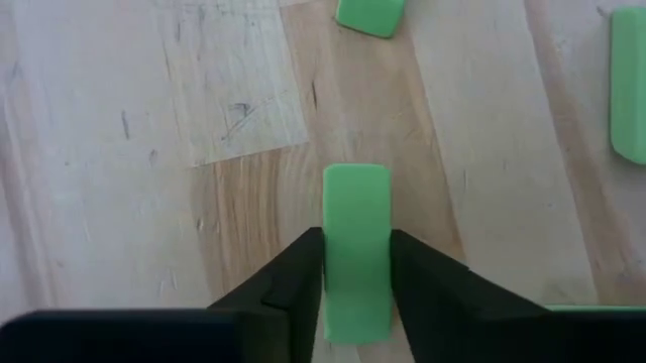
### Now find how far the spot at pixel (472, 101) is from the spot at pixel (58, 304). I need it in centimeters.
15.4

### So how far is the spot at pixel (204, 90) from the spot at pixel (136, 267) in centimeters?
6.2

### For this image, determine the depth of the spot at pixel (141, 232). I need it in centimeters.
10.6

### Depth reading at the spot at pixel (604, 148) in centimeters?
11.7

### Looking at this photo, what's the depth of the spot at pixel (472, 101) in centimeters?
11.4

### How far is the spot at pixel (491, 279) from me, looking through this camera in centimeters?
11.4

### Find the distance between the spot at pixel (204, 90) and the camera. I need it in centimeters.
10.8

